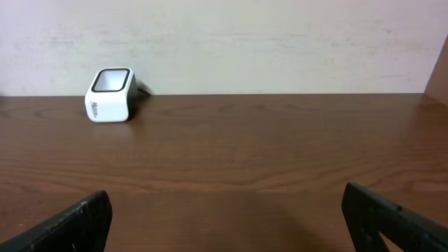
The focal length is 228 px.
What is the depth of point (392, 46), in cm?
51.6
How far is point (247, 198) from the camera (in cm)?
30.3
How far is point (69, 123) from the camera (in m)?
0.482
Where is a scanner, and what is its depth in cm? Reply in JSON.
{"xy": [109, 95], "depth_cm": 45.8}
